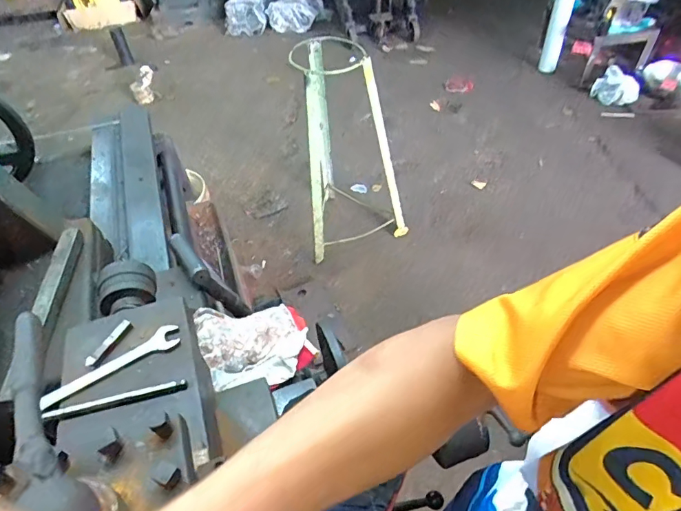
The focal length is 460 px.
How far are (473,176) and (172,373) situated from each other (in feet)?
6.93

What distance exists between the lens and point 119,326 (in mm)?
512

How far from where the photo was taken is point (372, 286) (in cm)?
200.0

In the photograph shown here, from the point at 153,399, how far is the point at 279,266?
1.48 metres

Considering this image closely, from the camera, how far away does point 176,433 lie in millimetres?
354

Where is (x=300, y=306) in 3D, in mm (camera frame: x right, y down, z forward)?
(-157, 202, 1812)

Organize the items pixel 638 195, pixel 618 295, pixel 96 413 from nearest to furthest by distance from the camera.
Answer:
pixel 618 295, pixel 96 413, pixel 638 195

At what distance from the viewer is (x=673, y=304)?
0.732 ft

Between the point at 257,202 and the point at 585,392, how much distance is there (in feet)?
6.49

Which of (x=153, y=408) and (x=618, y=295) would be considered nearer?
(x=618, y=295)

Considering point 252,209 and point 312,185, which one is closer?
point 312,185

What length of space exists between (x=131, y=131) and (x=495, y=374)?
1.12 meters

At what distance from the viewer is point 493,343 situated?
28.5 cm

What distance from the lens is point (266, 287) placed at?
1.86m

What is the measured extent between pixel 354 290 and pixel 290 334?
51.29 inches

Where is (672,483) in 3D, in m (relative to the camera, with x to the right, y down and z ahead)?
(0.186, 0.128, 0.258)

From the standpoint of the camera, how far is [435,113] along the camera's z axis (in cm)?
267.4

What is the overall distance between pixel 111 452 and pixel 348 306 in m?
1.63

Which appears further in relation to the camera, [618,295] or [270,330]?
[270,330]

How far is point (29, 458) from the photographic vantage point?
28.6 centimetres

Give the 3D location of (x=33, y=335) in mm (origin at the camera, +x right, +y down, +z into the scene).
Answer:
(-244, 63, 366)

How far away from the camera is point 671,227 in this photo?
228mm

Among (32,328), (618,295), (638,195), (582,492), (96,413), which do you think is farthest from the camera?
(638,195)
